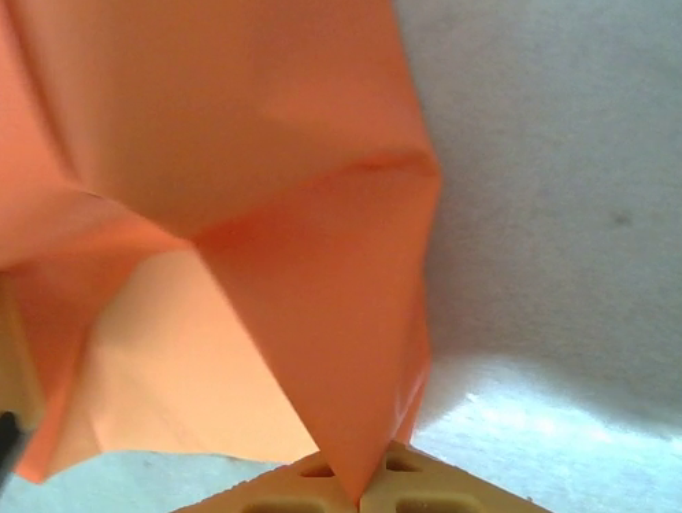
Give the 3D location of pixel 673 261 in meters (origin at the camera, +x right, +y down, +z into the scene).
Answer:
(0.054, 0.001, 0.086)

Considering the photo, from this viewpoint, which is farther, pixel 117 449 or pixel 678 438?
pixel 117 449

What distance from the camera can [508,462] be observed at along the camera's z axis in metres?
0.11

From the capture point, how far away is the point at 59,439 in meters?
0.19

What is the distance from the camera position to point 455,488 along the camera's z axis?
72mm

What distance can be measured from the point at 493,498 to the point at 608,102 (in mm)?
63

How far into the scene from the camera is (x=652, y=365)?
0.300 feet

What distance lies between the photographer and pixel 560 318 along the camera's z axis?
0.322 ft

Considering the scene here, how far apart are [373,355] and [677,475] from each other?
0.200ft

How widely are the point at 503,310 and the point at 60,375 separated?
0.15 meters

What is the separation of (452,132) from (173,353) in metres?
0.11

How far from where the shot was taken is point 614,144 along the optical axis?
86 mm

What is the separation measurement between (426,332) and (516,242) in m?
0.03

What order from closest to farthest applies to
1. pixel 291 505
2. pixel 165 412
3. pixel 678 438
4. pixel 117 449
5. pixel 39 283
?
pixel 291 505, pixel 678 438, pixel 39 283, pixel 165 412, pixel 117 449

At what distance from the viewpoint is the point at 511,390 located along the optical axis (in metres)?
0.11

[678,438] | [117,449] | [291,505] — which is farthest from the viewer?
[117,449]

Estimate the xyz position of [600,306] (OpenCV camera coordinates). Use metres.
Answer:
(0.046, 0.009, 0.094)

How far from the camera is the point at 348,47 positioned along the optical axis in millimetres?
95

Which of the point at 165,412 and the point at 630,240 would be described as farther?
the point at 165,412

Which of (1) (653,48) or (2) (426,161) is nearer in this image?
(1) (653,48)

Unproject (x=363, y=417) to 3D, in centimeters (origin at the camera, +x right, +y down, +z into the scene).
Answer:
(0.3, 2.5, 8.2)

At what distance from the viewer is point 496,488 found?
0.07 metres
